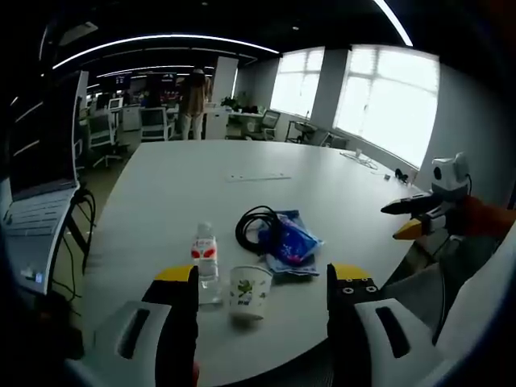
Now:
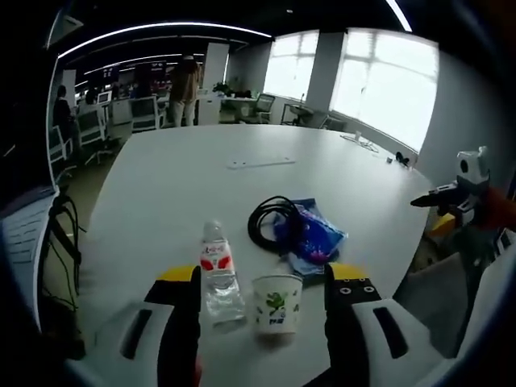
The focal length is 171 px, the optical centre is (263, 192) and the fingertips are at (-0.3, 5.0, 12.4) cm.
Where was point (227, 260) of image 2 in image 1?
[212, 252]
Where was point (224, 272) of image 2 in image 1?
[207, 260]
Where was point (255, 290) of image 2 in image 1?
[231, 278]
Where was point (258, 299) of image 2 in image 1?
[232, 285]
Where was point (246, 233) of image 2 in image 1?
[233, 235]
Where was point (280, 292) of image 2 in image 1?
[249, 280]
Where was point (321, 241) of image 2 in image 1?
[298, 246]
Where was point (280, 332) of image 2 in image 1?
[247, 313]
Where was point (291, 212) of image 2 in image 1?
[273, 220]
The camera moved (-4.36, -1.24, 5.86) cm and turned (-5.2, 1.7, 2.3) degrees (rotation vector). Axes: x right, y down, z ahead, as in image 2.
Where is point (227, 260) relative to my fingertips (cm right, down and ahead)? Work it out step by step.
In image 1: (212, 252)
Lens distortion: small
Corrected for the turn = (212, 252) rotated by (5.2, -1.7, -2.3) degrees = (210, 238)
Parallax in y = 238 - 260 = -22 px
Pixels from centre = 238 - 192 = 46 px
Depth = (focal length * move down - pixels from centre * move ahead) / parallax = (171 * (-1.24) - 46 * 5.86) / (-22) = (-212.04 - 269.56) / (-22) = -481.6 / (-22) = 21.9 cm
Right of the camera ≈ -4.9 cm
Down from the camera ≈ 9.4 cm
From the fingertips = (right, down, depth) - fingertips = (-4.9, 9.4, 21.9) - (-0.3, 5.0, 12.4) = (-4.6, 4.4, 9.5) cm
Between the fingers? no
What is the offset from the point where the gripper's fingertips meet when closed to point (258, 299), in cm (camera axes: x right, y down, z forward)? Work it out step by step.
In image 1: (232, 285)
Lens distortion: too large to triangulate
Depth ≈ 18.7 cm
Right of the camera ≈ -0.6 cm
Down from the camera ≈ 13.7 cm
From the fingertips = (right, down, depth) - fingertips = (-0.6, 13.7, 18.7) - (-0.3, 5.0, 12.4) = (-0.3, 8.7, 6.3) cm
Between the fingers? no
